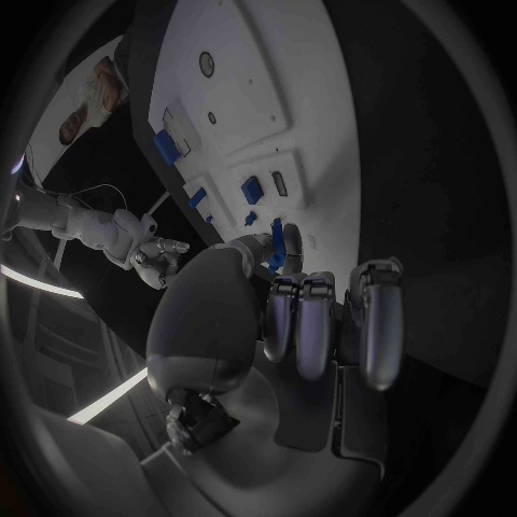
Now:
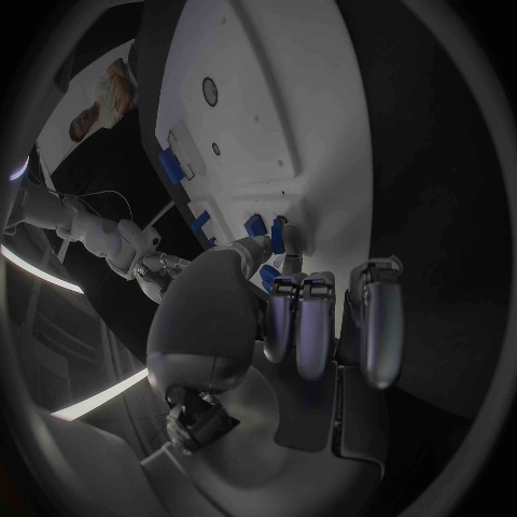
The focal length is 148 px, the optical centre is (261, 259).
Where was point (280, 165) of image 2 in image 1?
[273, 120]
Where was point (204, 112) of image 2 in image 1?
[200, 84]
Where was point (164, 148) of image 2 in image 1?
[157, 131]
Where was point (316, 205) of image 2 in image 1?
[308, 156]
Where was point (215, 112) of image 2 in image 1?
[212, 82]
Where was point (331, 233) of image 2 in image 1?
[324, 182]
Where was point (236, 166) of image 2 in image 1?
[231, 131]
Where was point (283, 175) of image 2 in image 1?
[276, 129]
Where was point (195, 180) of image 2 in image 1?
[190, 157]
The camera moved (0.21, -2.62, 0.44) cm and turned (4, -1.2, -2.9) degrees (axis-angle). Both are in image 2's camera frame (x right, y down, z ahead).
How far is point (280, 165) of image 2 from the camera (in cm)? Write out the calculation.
Match in image 1: (273, 120)
Lens distortion: too large to triangulate
Depth ≈ 10.1 cm
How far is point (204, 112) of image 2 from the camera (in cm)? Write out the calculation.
Match in image 1: (200, 84)
Lens distortion: too large to triangulate
Depth ≈ 11.5 cm
